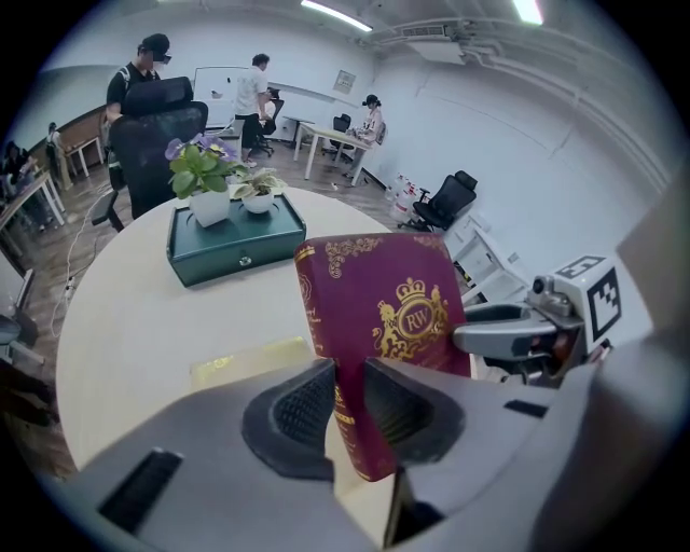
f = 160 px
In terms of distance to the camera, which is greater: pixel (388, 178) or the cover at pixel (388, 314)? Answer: Pixel (388, 178).
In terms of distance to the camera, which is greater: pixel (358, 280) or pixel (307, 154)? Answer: Pixel (307, 154).
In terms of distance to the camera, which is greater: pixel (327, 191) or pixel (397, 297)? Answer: Pixel (327, 191).
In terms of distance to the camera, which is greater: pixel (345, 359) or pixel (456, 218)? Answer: Pixel (456, 218).
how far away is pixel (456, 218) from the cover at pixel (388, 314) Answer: 2.591 m.
